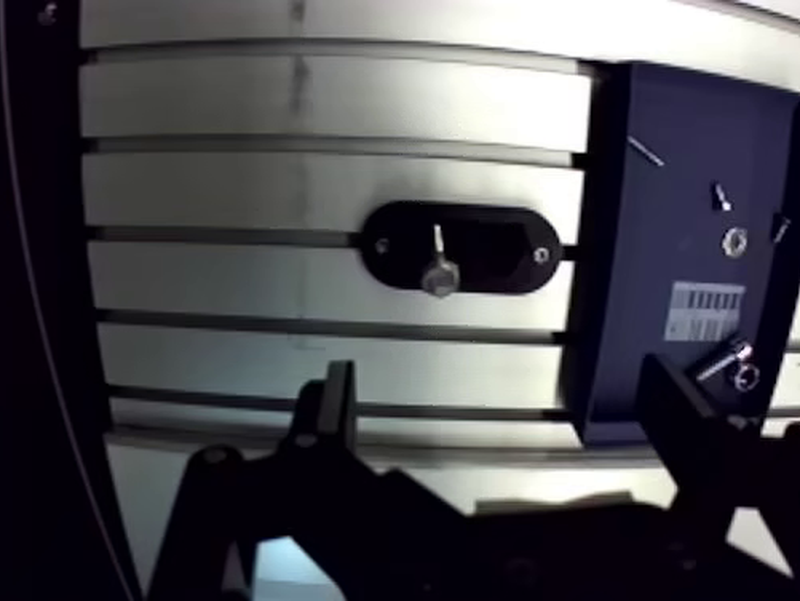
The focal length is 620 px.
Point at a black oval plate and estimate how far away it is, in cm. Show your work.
Position in the image: (494, 248)
Edges: (348, 242), (562, 256)
Span in the image = √((562 - 348)² + (256 - 242)²) = 214 px
Actual span ≈ 11.3 cm
Distance = focal length · actual span / span in the image = 620 · 11.3 / 214 = 32.7 cm
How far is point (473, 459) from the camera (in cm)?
35.5
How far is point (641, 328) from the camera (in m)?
0.328
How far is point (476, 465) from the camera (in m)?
0.351
